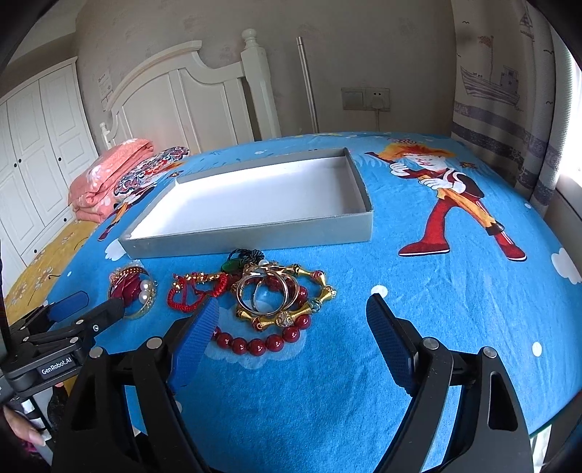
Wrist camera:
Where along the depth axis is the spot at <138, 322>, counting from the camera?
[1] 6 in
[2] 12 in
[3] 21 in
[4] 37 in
1
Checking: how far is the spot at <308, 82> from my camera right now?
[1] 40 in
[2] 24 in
2
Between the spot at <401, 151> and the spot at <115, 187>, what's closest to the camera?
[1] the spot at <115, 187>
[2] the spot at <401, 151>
2
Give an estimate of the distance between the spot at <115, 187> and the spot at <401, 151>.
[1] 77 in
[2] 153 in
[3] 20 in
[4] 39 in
4
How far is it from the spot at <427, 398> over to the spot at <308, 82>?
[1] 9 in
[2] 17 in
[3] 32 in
3
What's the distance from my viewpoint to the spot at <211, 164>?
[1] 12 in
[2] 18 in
2
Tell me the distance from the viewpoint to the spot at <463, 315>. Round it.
5 in.
